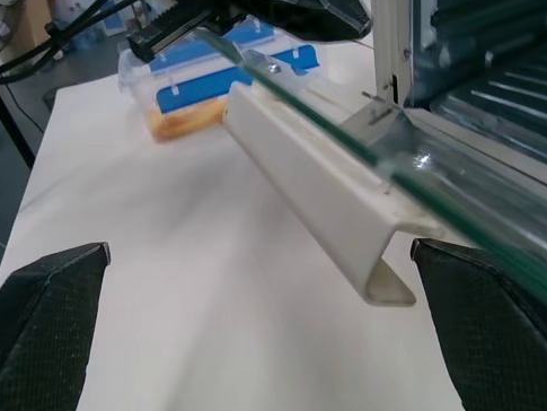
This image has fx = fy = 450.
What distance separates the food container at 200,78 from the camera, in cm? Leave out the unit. 38.6
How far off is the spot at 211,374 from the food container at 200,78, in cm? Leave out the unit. 26.6
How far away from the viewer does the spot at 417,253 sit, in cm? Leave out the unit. 10.2
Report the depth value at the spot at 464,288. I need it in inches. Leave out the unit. 3.2
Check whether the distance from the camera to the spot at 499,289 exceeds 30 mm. Yes.
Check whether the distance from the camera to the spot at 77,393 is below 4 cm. No.
